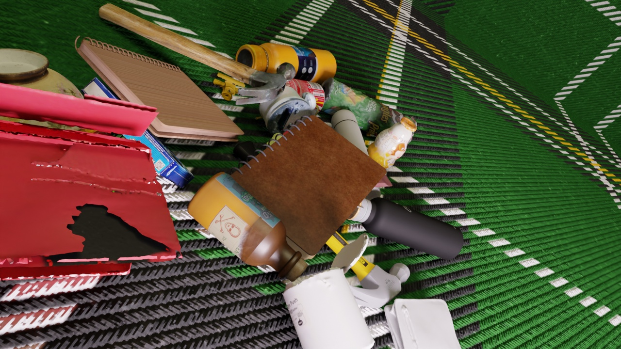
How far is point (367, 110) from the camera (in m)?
0.913
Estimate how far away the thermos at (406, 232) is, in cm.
73.5
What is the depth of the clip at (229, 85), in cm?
78.3
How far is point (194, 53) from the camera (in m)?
0.716
